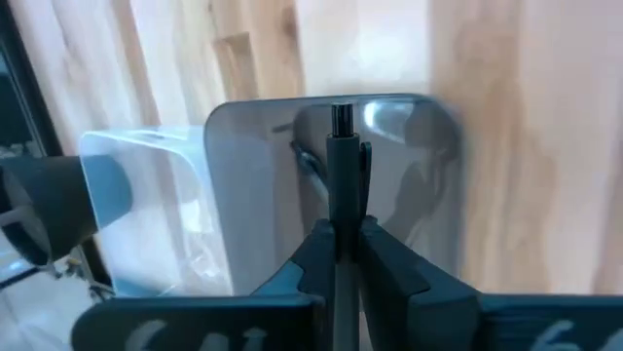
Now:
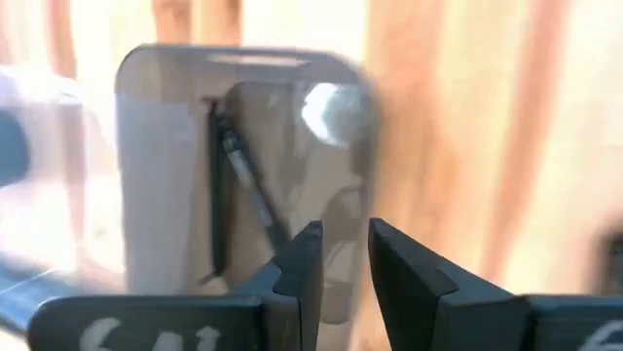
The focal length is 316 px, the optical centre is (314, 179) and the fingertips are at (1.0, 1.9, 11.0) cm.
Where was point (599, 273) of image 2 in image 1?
out of view
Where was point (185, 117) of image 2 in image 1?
[262, 146]
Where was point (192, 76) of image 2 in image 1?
[263, 115]
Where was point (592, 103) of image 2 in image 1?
out of view
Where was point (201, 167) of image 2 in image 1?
[280, 185]
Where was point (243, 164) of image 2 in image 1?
[321, 180]
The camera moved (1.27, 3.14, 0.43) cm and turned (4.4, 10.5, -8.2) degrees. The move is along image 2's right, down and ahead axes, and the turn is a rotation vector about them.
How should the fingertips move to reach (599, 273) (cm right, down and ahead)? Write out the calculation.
Match in image 1: out of view, so can't triangulate
Depth ≈ 18.3 cm
Right of the camera ≈ 16.7 cm
Down from the camera ≈ 5.5 cm
From the fingertips = (right, down, depth) − fingertips = (16.7, 5.5, 18.3) − (1.0, 1.9, 11.0) = (15.7, 3.6, 7.3) cm
Between the fingers? no
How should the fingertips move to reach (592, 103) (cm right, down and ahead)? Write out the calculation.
Match in image 1: out of view, so can't triangulate
Depth ≈ 16.9 cm
Right of the camera ≈ 15.1 cm
Down from the camera ≈ -4.1 cm
From the fingertips = (right, down, depth) − fingertips = (15.1, -4.1, 16.9) − (1.0, 1.9, 11.0) = (14.1, -6.0, 5.9) cm
Between the fingers? no
